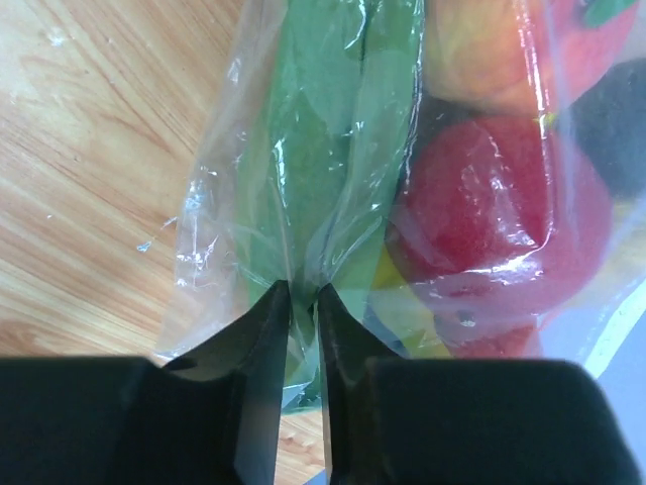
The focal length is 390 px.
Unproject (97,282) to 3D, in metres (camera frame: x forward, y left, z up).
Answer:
(0.183, 0.105, -0.020)

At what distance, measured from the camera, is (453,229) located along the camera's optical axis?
126 mm

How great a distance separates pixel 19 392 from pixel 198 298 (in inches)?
6.99

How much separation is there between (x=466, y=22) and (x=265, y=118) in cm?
7.4

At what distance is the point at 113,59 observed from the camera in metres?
0.137

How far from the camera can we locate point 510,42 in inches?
4.59

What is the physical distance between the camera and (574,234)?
12.8 cm

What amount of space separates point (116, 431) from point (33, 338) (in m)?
0.202

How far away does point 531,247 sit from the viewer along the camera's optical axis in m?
0.123

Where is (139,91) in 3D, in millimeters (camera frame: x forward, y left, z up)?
(146, 67, 56)

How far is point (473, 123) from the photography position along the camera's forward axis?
130mm

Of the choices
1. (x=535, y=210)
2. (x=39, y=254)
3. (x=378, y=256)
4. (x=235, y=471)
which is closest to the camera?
(x=235, y=471)

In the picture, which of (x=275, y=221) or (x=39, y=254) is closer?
(x=275, y=221)

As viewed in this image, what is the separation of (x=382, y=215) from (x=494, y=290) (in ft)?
0.148

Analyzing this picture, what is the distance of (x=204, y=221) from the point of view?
0.180 m

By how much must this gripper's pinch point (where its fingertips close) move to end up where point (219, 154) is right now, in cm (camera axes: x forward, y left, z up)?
(1.8, 3.6, 5.6)

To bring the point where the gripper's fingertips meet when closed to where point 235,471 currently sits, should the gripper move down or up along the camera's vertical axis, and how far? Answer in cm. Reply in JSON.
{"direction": "down", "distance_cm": 1.9}

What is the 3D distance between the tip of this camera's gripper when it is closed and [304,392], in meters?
0.040

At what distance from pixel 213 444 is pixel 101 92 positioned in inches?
5.35

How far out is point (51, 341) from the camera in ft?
0.628

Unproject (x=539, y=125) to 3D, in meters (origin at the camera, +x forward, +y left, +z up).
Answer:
(0.126, -0.071, 0.037)

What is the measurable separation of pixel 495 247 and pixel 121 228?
0.151m

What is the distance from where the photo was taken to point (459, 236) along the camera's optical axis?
4.95 inches

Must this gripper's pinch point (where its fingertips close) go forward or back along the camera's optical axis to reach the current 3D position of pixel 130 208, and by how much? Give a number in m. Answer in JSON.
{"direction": "forward", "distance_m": 0.020}

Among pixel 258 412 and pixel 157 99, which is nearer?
pixel 258 412

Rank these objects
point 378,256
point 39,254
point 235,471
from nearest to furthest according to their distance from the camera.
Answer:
point 235,471, point 378,256, point 39,254
